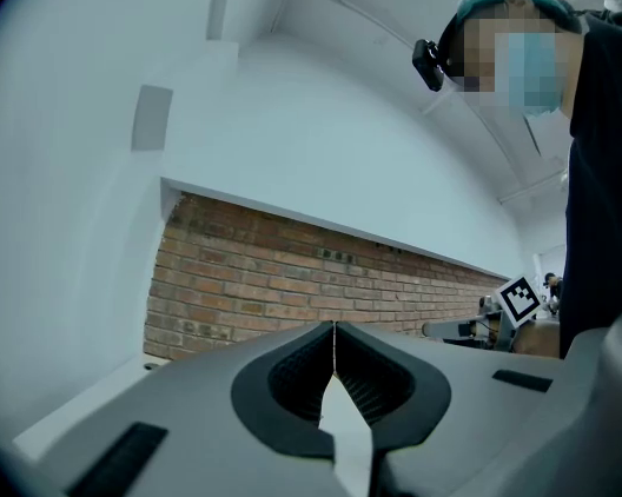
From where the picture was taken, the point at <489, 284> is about 157.4 cm away.
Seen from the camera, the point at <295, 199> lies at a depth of 71.9 cm.
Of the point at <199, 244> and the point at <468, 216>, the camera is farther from the point at <468, 216>.
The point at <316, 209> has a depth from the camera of 74.5 cm.
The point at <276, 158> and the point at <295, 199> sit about 21.1 cm from each other.
